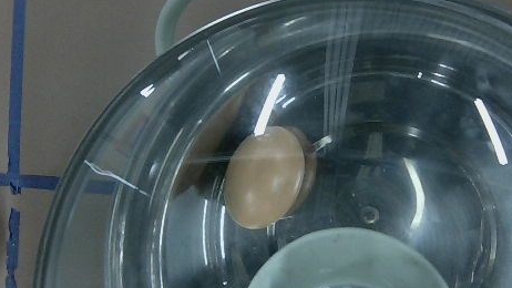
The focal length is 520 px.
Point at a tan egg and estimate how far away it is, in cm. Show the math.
Location: (265, 177)
Edge pixels: (264, 132), (269, 223)
Size in the image = √((269 - 264)² + (223 - 132)²) = 91 px
Real size ≈ 5.1 cm
Distance from the camera = focal length · real size / size in the image = 520 · 5.1 / 91 = 29.1 cm
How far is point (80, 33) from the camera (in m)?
0.372
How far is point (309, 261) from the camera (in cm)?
16.7
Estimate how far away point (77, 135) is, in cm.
37.4
